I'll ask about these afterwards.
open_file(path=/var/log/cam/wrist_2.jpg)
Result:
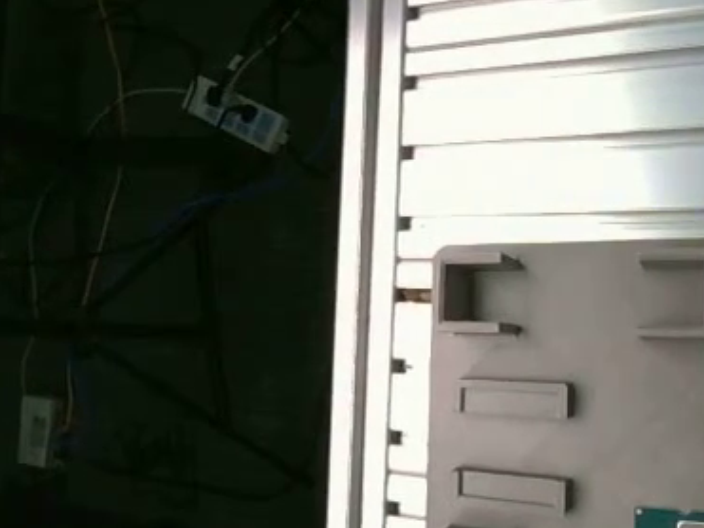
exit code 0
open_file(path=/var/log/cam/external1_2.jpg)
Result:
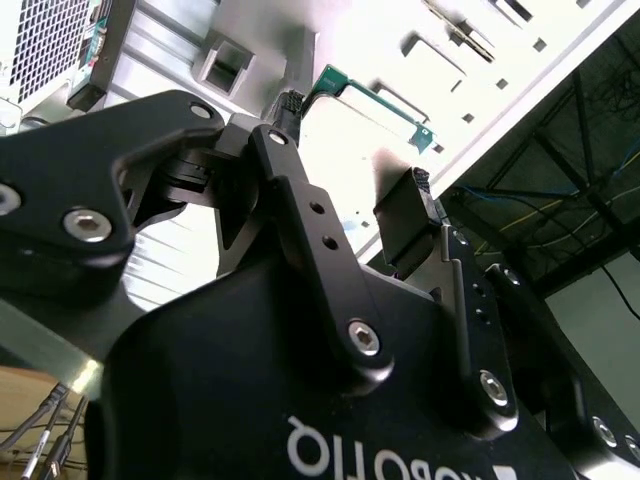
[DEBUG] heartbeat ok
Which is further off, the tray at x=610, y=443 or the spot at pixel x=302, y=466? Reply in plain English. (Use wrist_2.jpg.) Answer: I'd go with the spot at pixel x=302, y=466.
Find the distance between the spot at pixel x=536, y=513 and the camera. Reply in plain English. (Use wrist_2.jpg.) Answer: 34.0 centimeters.
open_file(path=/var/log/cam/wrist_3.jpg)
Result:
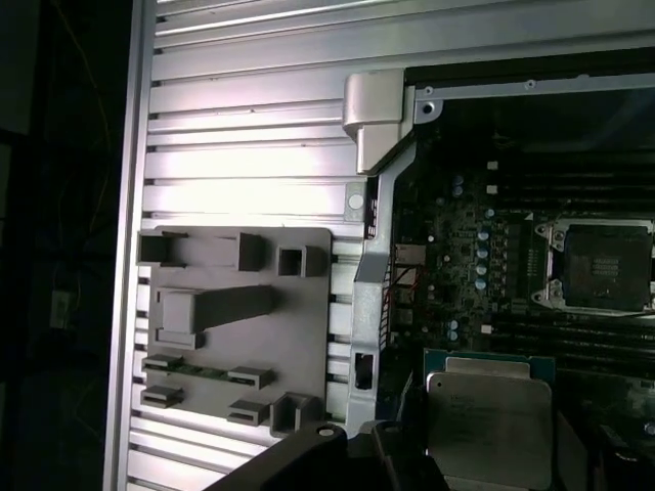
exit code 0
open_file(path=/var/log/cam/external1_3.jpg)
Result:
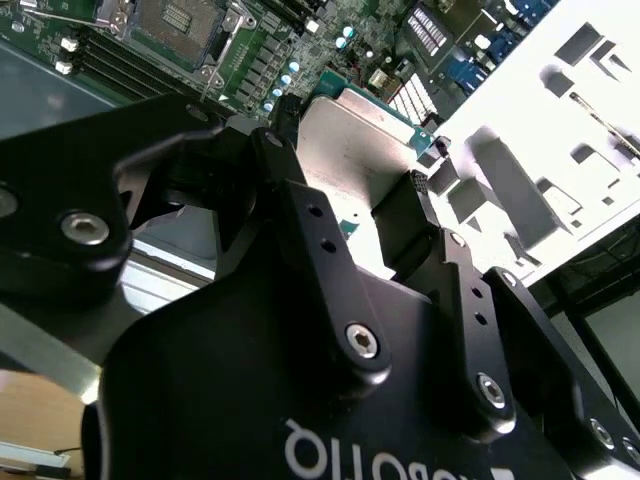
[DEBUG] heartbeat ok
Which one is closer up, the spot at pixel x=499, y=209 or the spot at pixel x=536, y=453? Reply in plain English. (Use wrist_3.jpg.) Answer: The spot at pixel x=536, y=453 is closer to the camera.
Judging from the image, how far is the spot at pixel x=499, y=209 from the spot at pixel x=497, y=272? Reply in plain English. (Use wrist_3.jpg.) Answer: I get 4.9 centimeters.
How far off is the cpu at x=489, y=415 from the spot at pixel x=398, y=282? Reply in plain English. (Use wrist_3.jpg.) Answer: Estimated: 17.0 centimeters.
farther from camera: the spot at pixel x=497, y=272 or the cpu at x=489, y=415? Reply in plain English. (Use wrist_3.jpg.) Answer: The more distant is the spot at pixel x=497, y=272.
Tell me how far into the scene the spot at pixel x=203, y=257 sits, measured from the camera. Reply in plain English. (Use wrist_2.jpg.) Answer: About 135.2 centimeters.
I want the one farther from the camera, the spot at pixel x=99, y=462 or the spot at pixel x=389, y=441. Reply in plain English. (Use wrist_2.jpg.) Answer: The spot at pixel x=99, y=462 sits farther back.
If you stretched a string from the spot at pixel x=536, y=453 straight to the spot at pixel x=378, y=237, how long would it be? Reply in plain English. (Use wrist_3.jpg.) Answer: 12.1 centimeters
